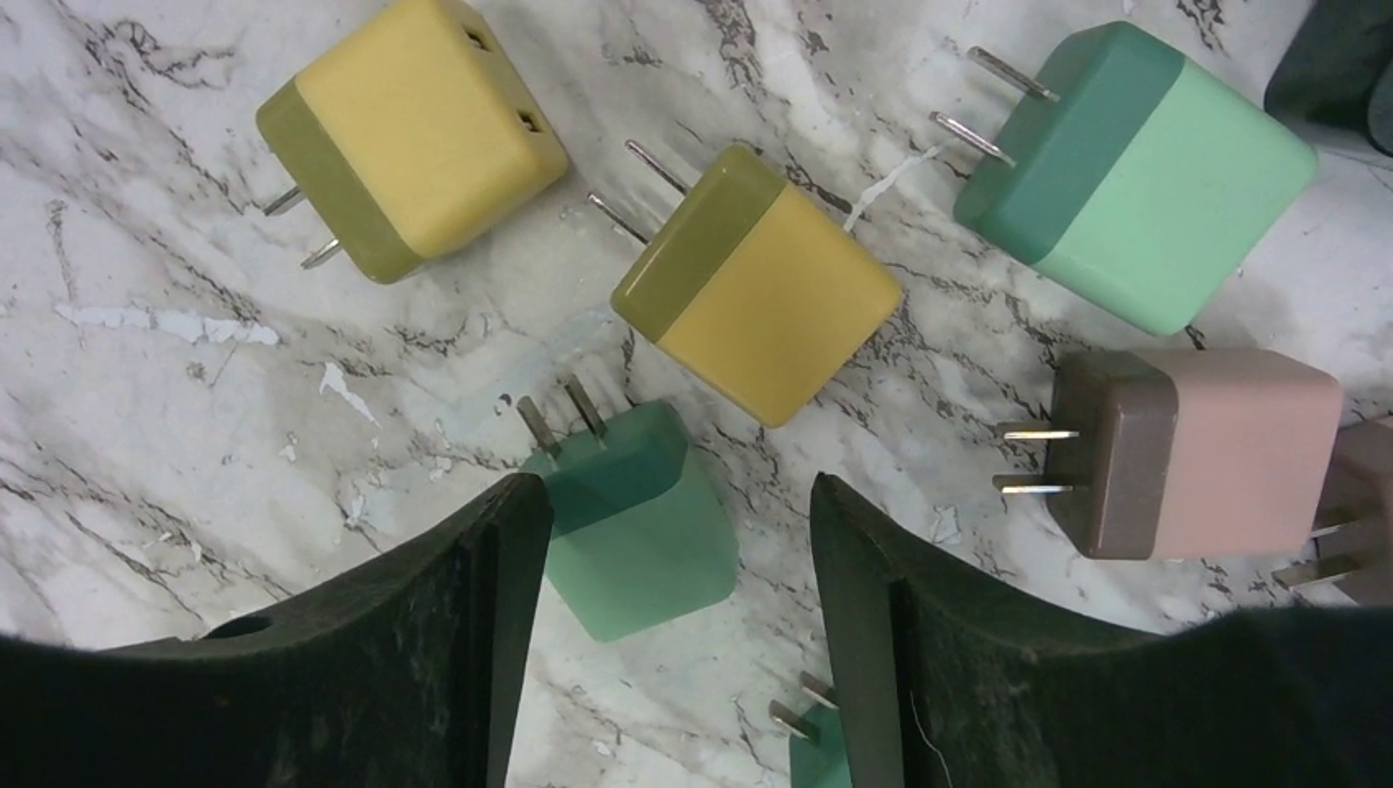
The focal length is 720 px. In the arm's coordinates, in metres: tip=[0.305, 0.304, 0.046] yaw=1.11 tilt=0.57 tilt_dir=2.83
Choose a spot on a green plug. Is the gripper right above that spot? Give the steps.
Green plug: pixel (638, 529)
Spot straight below the gripper: (679, 474)
Error right in the picture ≈ -0.009 m
Error up in the picture ≈ -0.012 m
Picture right, in the arm's axes = (cos(yaw), sin(yaw)) = (cos(1.11), sin(1.11)) = (0.445, 0.896)
Picture up, in the arm's axes = (-sin(yaw), cos(yaw)) = (-0.896, 0.445)
Move = error right · picture right + error up · picture up = -0.009 · (0.445, 0.896) + (-0.012) · (-0.896, 0.445) = (0.007, -0.013) m
Goal = tip + move = (0.305, 0.304) + (0.007, -0.013) = (0.312, 0.291) m
Length of the move = √(0.007² + (-0.013)²) = 0.015 m
Lined up (within 0.02 m)? 0.015 < 0.02, so yes
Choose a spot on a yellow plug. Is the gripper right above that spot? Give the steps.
Yellow plug: pixel (758, 279)
Spot straight below the gripper: (679, 474)
Error right in the picture ≈ 0.017 m
Error up in the picture ≈ 0.043 m
Picture right, in the arm's axes = (cos(yaw), sin(yaw)) = (cos(1.11), sin(1.11)) = (0.445, 0.896)
Picture up, in the arm's axes = (-sin(yaw), cos(yaw)) = (-0.896, 0.445)
Move = error right · picture right + error up · picture up = 0.017 · (0.445, 0.896) + 0.043 · (-0.896, 0.445) = (-0.031, 0.034) m
Goal = tip + move = (0.305, 0.304) + (-0.031, 0.034) = (0.274, 0.338) m
Length of the move = √((-0.031)² + 0.034²) = 0.046 m
Lined up (within 0.02 m)? 0.046 ≥ 0.02, so no
